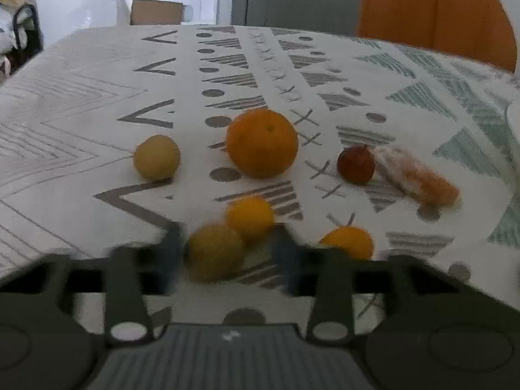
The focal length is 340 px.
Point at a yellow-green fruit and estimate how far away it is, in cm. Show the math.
Position in the image: (157, 156)
Endpoints: (139, 173), (176, 145)
Size in pixels = √((176 − 139)² + (173 − 145)²) = 46 px
True size ≈ 2.7 cm
Distance = focal length × true size / size in pixels = 340 × 2.7 / 46 = 20.0 cm
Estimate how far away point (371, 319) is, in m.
0.133
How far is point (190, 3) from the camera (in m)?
1.494
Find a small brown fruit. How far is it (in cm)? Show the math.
Position in the image: (355, 164)
Endpoints: (356, 145), (356, 184)
Size in pixels = 184 − 145 = 39 px
True size ≈ 2.4 cm
Distance = focal length × true size / size in pixels = 340 × 2.4 / 39 = 20.9 cm
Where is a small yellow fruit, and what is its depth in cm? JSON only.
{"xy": [353, 240], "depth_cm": 15.3}
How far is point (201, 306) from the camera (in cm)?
14.0
